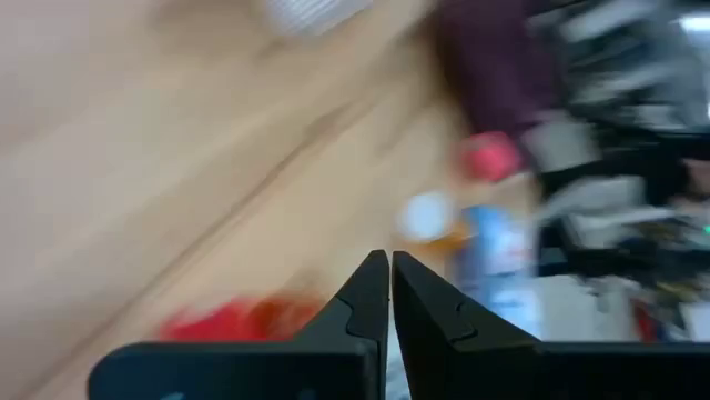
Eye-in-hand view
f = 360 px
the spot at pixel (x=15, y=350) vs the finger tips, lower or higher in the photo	lower
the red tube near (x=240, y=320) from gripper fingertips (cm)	10.8
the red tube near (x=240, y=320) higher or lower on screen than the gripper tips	lower
